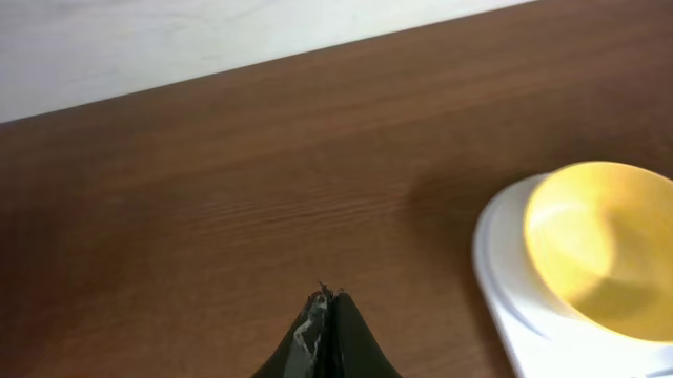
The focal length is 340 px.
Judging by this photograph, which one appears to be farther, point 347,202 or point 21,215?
point 21,215

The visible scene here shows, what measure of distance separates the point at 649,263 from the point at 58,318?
1.656 feet

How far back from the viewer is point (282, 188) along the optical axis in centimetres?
36.4

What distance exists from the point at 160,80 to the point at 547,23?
1.669 ft

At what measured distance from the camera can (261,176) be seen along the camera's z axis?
0.373 metres

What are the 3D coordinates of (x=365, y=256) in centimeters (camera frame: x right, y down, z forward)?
(2.6, 6.2, 31.9)

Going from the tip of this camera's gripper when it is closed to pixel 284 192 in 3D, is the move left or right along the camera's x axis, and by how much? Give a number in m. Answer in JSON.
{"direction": "left", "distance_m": 0.054}

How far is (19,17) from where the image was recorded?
0.350 m

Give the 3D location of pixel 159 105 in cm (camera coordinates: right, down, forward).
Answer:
(-23.1, -11.0, 44.2)

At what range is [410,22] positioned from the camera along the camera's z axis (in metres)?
0.447

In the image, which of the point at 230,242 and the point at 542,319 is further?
the point at 230,242

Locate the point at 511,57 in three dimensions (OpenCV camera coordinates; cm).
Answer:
(21.3, -16.2, 41.3)

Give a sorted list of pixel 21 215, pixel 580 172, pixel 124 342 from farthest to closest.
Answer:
pixel 21 215 → pixel 124 342 → pixel 580 172

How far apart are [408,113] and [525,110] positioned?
127 mm

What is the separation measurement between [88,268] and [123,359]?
0.347 ft

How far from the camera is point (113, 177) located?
0.396 meters

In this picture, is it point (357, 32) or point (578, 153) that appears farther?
point (357, 32)

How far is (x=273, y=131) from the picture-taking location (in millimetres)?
400

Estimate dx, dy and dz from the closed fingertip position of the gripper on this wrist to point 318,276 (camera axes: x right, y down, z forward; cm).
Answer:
(-1.6, 4.6, 21.9)

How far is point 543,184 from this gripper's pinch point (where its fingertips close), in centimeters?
20.6

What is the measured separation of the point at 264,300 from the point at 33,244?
0.894ft

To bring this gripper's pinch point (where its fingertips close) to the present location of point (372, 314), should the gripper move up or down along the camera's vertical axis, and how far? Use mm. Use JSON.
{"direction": "down", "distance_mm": 74}

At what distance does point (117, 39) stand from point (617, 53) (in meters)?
0.583

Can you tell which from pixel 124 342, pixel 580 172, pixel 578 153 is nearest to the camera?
pixel 580 172

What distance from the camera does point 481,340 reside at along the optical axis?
275mm

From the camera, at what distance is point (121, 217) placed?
0.369 m

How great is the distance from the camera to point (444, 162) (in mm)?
356
